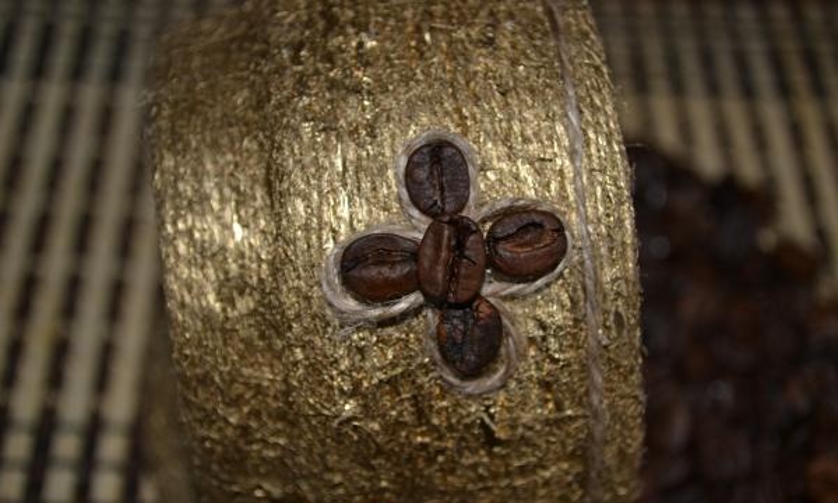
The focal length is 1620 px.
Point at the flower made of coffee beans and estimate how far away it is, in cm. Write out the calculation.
Position in the image: (451, 264)
Endpoints: (415, 139), (488, 390)
Size in pixels = √((488 - 415)² + (390 - 139)²) = 261 px
Actual size ≈ 3.3 cm
Depth = focal length · actual size / size in pixels = 1620 · 3.3 / 261 = 20.5 cm
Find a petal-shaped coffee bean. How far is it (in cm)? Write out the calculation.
Position in the image: (451, 260)
Endpoints: (447, 302), (456, 215)
Size in pixels = √((456 - 447)² + (302 - 215)²) = 87 px
Actual size ≈ 1.1 cm
Depth = focal length · actual size / size in pixels = 1620 · 1.1 / 87 = 20.5 cm
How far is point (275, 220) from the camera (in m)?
0.211
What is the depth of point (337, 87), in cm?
21.1
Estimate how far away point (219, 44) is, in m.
0.228
